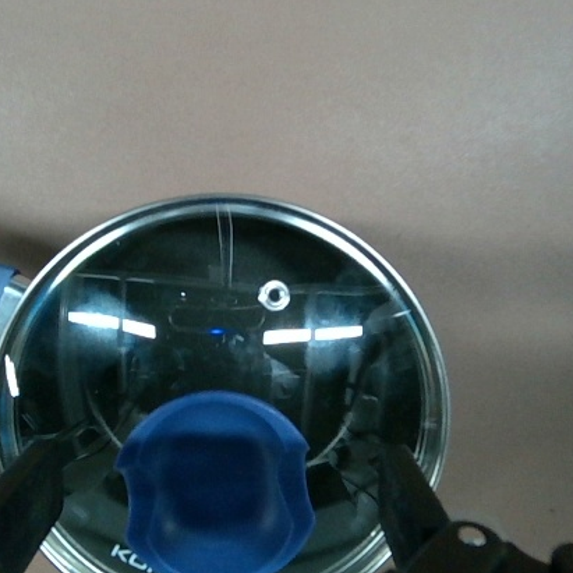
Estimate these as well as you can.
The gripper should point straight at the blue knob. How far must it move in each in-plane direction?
Needs 0.2cm left and 0.4cm up to point at the blue knob.
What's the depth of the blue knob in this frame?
It's 15.9cm away.
